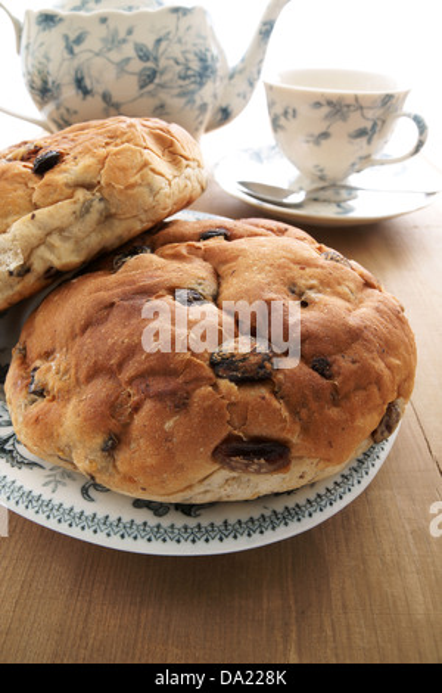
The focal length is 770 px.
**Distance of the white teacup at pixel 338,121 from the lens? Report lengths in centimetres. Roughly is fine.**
49 cm.

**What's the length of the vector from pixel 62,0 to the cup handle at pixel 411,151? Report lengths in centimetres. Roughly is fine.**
24 cm.

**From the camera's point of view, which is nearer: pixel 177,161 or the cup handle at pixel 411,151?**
Pixel 177,161.

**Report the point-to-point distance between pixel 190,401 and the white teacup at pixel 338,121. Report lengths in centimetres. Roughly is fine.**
27 cm.

